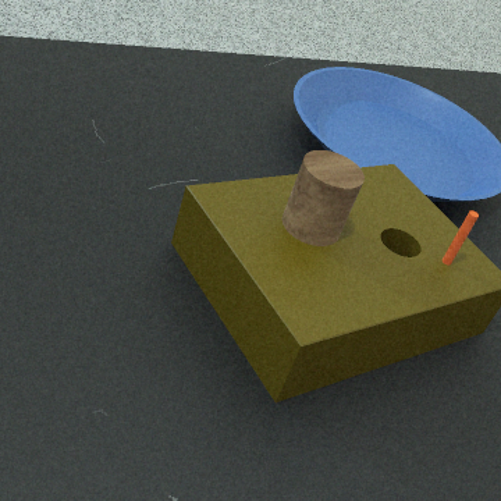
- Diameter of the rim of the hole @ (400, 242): 0.8 in
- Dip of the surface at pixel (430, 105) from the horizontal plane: 41°
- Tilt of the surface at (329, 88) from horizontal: 40°
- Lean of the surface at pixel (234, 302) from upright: 0°
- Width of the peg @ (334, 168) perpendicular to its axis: 1.0 in
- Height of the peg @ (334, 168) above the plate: 1.2 in
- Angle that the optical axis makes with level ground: 38°
